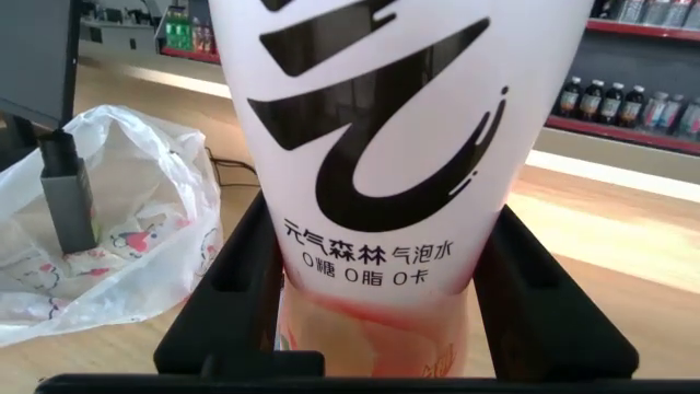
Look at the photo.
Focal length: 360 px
Q: Camera-to-pixel <678, 336> range? [inches] Format: JSON
A: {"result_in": 15.9}
Q: Of pixel <520, 275> and pixel <572, 259>, which has the smaller depth? Format: JSON
A: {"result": "pixel <520, 275>"}
Q: What's the camera's distance to pixel <410, 273>? [inches] Format: JSON
A: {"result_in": 3.2}
Q: Can you tell how far pixel <395, 218> is from the camera? [inches] Format: JSON
A: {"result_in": 2.8}
Q: If you measured from the camera, would pixel <546, 302> or pixel <654, 90> be closer? Format: JSON
A: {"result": "pixel <546, 302>"}
Q: Please compute the straight-line distance between pixel <410, 273> and pixel <520, 275>. [inches] Format: JSON
A: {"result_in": 1.0}
